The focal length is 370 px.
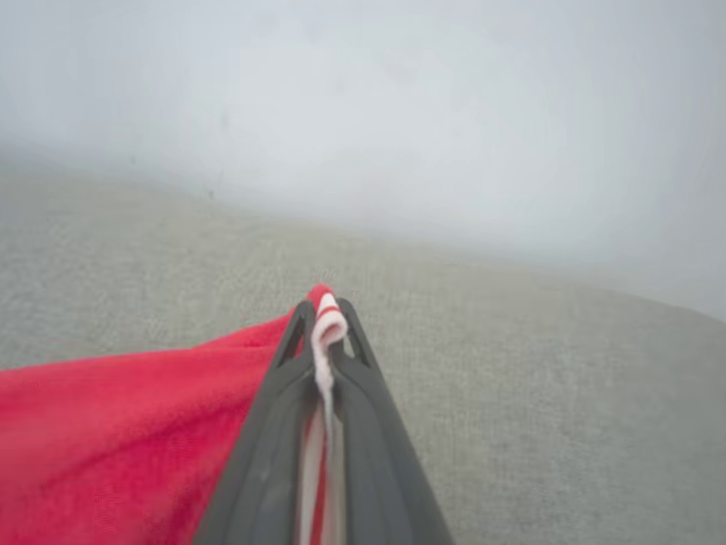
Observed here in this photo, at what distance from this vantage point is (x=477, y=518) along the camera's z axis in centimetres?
14.3

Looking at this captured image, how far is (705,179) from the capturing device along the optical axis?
328 millimetres

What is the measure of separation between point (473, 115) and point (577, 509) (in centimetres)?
28.7

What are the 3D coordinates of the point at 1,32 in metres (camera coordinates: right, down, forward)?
(-0.333, -0.223, 0.319)

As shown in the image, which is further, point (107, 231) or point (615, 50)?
point (615, 50)

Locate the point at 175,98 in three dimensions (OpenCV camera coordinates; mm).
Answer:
(-174, -161, 342)

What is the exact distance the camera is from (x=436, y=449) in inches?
6.34

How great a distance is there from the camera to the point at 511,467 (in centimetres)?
16.1

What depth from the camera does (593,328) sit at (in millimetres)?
251

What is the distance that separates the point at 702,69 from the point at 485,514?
34.5cm

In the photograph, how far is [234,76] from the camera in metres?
0.325

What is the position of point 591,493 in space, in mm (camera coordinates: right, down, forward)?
(101, 98, 159)

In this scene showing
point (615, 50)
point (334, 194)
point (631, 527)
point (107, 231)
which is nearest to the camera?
point (631, 527)

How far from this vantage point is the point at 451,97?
316 millimetres

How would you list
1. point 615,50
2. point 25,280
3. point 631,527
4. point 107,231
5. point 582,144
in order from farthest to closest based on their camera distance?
point 582,144 > point 615,50 > point 107,231 > point 25,280 > point 631,527

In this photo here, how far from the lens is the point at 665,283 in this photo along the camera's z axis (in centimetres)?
39.6

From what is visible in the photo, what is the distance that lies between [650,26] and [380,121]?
0.200 metres

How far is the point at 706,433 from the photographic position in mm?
197

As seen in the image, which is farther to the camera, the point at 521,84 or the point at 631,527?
the point at 521,84

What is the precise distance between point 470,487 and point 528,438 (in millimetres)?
43

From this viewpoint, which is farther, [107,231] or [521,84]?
[521,84]

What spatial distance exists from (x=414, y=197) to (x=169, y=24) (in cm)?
25.8

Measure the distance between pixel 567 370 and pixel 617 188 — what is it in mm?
213
